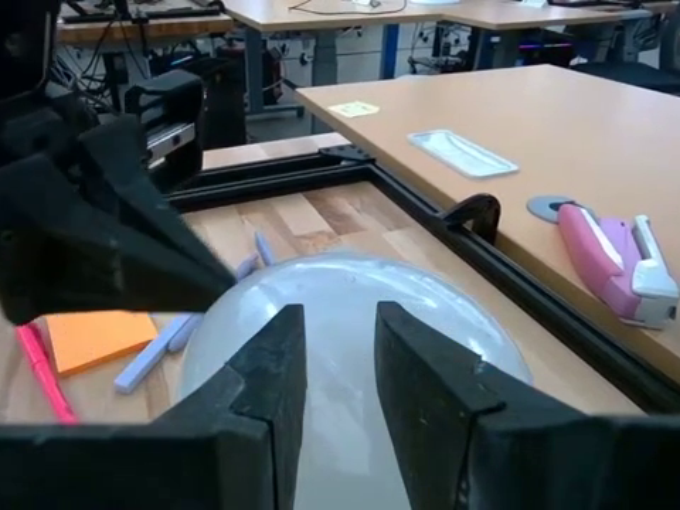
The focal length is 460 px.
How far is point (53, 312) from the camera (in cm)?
16.7
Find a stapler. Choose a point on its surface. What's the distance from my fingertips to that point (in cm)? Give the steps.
Where the fingertips would meet: pixel (335, 331), depth ≈ 10.9 cm
Stapler: pixel (611, 242), depth ≈ 43.4 cm
Forward = object depth - fingertip depth = 43.4 - 10.9 = 32.5 cm
Right of the fingertips ≈ 29.3 cm
Down from the fingertips ≈ -2.8 cm
Straight-line distance = √(forward² + right² + down²) = √(32.5² + 29.3² + (-2.8)²) = 43.8 cm
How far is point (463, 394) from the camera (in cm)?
6.4
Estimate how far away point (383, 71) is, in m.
3.272
